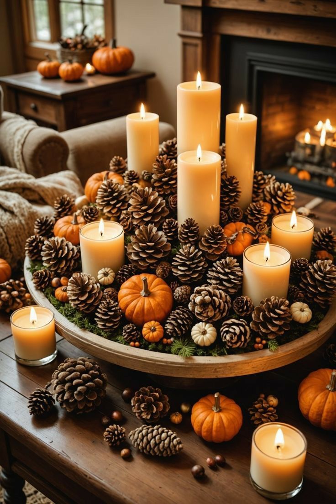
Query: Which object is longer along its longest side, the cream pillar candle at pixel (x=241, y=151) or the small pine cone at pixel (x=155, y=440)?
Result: The cream pillar candle
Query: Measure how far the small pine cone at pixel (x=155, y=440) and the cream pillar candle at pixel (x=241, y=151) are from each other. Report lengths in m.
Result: 0.51 m
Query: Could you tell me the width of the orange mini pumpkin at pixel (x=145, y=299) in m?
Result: 0.09 m
